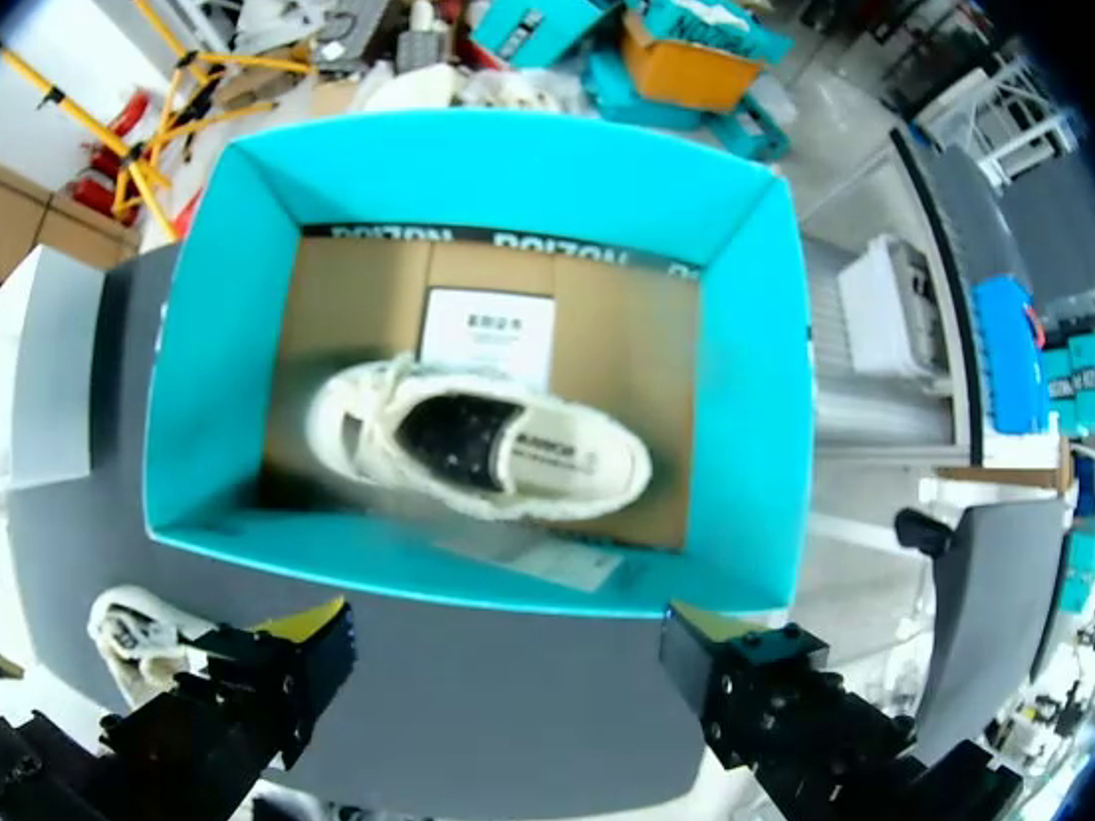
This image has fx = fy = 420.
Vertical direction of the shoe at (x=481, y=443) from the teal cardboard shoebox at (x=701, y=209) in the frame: down
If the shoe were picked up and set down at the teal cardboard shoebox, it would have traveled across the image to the right.
